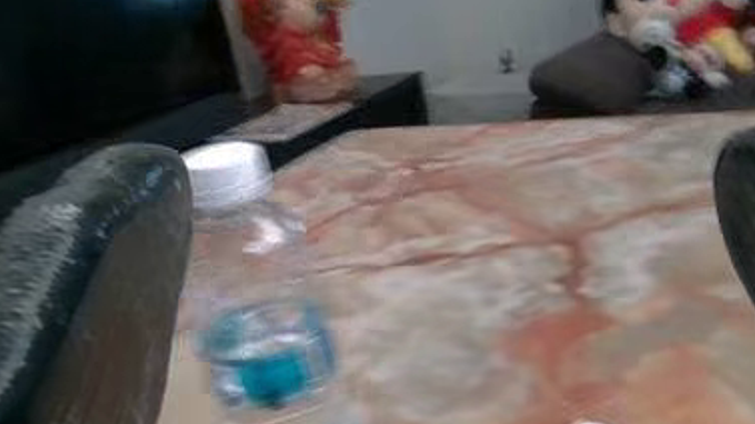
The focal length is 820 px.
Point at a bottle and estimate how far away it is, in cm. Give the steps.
Pixel: (265, 345)
Opposite edges: (194, 331), (316, 300)
Apparent size = sqrt((316 - 194)^2 + (331 - 300)^2) = 126 px
Real size: about 4.6 cm
Distance = focal length * real size / apparent size = 820 * 4.6 / 126 = 29.9 cm
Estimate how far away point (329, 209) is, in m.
0.648
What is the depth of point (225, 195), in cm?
28.2
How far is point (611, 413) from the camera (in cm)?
32.6
